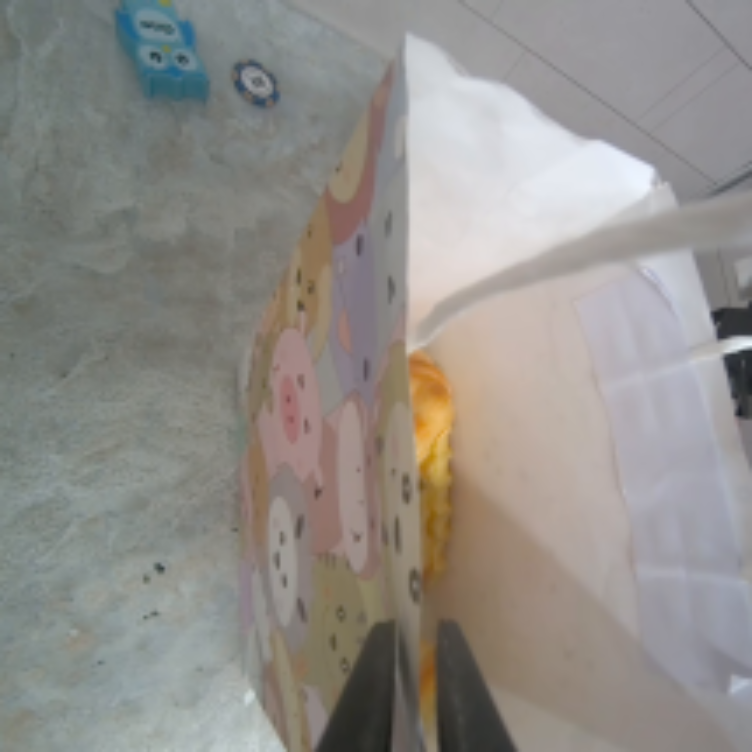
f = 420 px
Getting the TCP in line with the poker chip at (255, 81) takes 5.6in left and 5.9in up.
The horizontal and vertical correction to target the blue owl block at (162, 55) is 7.7in left and 6.2in up.
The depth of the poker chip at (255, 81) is 14.6in.
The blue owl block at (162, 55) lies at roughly 12.8in from the camera.
